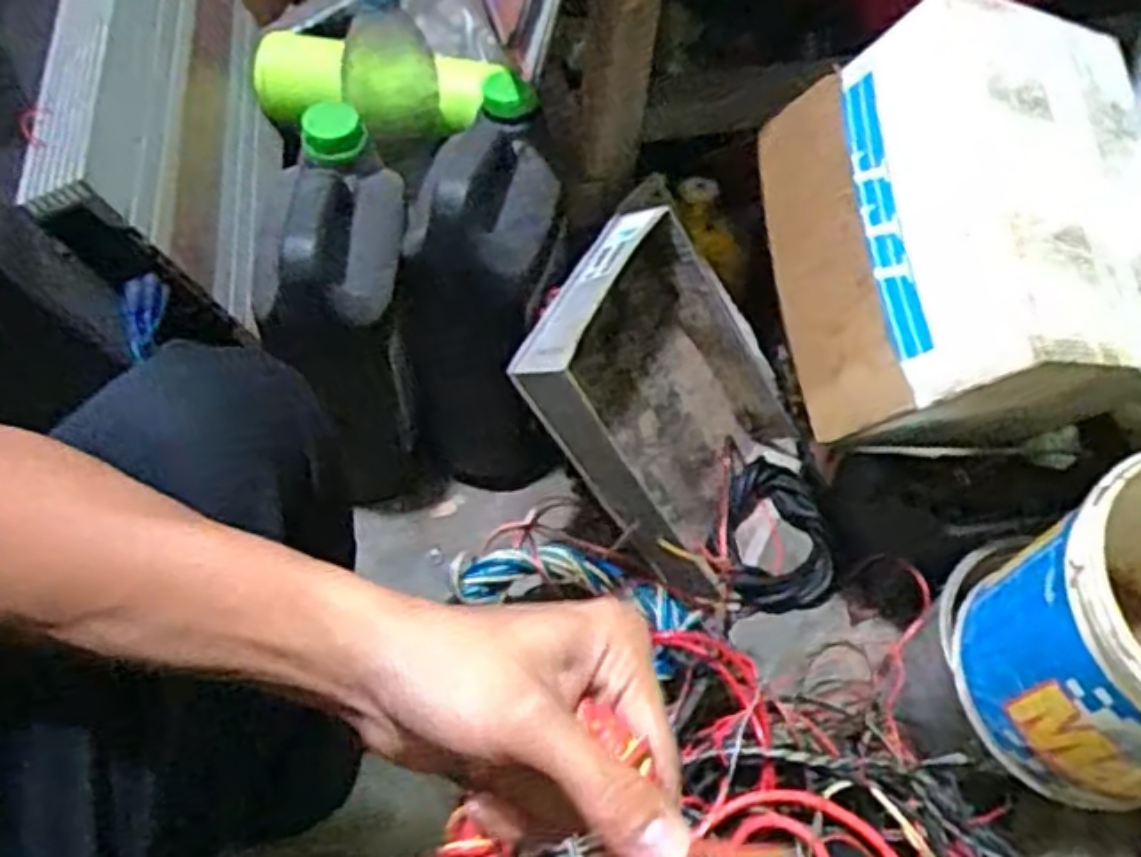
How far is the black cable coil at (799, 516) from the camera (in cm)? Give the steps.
Edges: (764, 456), (765, 613)
Physical size ~ 14.9 cm
Apparent size = sqrt((765 - 764)**2 + (613 - 456)**2) = 157 px
Focal length ~ 990 px
Distance from the camera = focal length * physical size / apparent size = 990 * 14.9 / 157 = 94.0 cm
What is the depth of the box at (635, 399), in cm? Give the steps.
Edges: (533, 327), (720, 589)
Physical size ~ 29.3 cm
Apparent size = sqrt((720 - 533)**2 + (589 - 327)**2) = 322 px
Distance from the camera = focal length * physical size / apparent size = 990 * 29.3 / 322 = 90.1 cm
